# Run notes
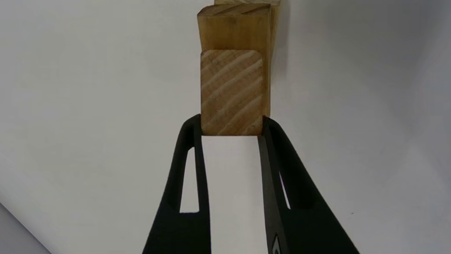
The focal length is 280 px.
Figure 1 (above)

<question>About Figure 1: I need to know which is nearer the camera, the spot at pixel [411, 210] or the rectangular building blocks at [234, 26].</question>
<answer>The rectangular building blocks at [234, 26].</answer>
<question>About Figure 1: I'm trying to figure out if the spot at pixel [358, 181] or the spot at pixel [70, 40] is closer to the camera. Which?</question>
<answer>The spot at pixel [70, 40].</answer>
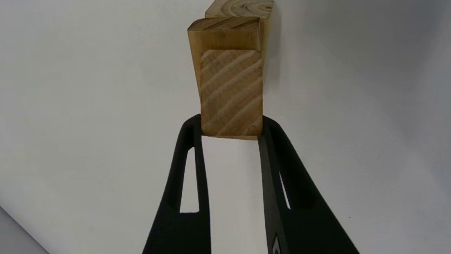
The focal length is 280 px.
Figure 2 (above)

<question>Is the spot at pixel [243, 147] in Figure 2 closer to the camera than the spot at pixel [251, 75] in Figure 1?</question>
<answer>Nope.</answer>
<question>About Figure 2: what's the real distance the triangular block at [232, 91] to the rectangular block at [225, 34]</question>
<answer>Approximately 22 millimeters.</answer>
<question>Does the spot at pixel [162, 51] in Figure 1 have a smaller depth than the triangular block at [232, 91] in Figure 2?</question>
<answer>Nope.</answer>
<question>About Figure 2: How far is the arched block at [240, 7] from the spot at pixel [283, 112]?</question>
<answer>Approximately 76 millimeters.</answer>
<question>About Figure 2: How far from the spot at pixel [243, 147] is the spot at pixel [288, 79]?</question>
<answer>Approximately 66 millimeters.</answer>
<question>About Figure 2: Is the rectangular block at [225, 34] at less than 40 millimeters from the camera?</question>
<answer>Nope.</answer>
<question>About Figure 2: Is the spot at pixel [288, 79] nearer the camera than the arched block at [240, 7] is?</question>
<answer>Nope.</answer>
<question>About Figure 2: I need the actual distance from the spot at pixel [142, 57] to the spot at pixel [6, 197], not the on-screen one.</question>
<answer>Approximately 343 millimeters.</answer>
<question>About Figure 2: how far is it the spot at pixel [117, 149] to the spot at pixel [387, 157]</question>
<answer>Approximately 213 millimeters.</answer>
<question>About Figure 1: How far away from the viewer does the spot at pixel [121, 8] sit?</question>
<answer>Approximately 164 millimeters.</answer>
